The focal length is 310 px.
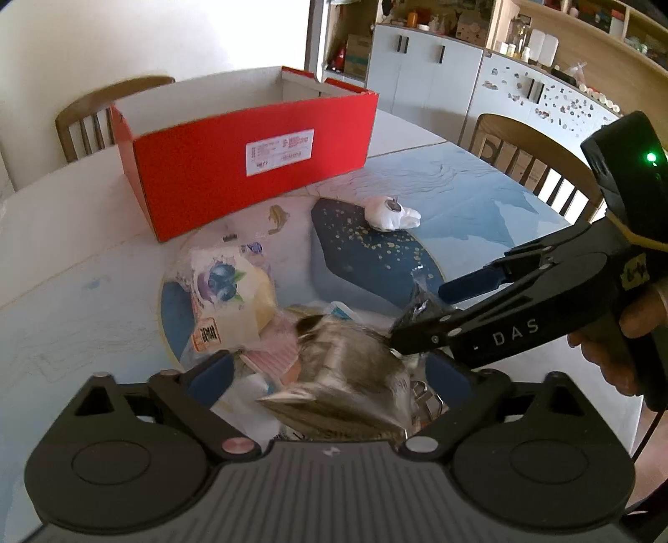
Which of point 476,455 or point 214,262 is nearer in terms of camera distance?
point 476,455

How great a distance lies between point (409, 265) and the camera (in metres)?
0.28

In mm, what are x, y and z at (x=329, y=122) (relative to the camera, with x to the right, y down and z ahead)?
(-1, -168, 309)

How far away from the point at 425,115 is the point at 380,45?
73.0 centimetres

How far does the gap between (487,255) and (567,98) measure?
5.945ft

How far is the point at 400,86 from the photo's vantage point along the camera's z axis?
211.2cm

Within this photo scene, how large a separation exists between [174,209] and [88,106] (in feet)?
3.08

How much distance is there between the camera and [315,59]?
256.3cm

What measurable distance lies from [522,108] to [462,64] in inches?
20.26

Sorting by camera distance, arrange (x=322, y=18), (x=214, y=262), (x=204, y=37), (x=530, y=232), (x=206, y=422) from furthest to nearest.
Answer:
(x=322, y=18)
(x=204, y=37)
(x=530, y=232)
(x=214, y=262)
(x=206, y=422)

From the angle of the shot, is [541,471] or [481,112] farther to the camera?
[481,112]

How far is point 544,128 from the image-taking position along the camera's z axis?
1.41 m

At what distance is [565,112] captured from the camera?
1250mm

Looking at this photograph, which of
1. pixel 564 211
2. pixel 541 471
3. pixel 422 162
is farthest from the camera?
pixel 564 211

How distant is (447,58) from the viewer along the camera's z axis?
167.4 centimetres

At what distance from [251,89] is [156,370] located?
42.8cm

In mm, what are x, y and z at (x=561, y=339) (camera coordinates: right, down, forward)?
(225, 59, 240)

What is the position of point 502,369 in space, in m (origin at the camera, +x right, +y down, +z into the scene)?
(0.137, 0.071, 0.215)

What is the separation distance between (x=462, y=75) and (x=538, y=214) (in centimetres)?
189.9

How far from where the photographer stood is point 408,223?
300 mm

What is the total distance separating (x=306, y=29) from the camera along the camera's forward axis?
3.376 feet

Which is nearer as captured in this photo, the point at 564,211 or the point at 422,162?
the point at 422,162

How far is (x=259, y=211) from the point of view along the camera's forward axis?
1.034 ft
